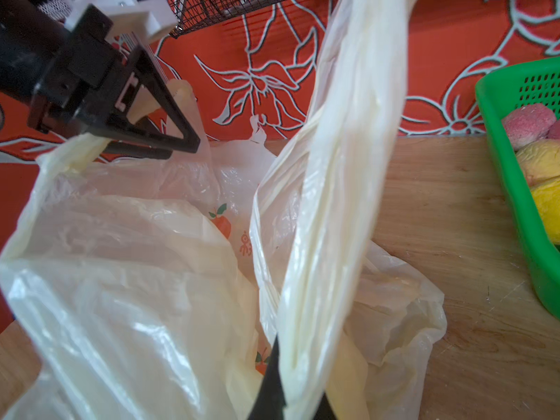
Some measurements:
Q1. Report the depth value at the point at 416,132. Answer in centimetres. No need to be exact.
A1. 47 centimetres

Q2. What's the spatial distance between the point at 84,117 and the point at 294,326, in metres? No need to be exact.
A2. 0.20 metres

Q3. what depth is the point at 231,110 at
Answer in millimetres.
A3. 660 millimetres

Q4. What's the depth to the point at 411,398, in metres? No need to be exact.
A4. 0.20 metres

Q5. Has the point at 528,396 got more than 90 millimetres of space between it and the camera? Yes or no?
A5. Yes

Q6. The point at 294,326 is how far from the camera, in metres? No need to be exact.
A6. 0.07 metres

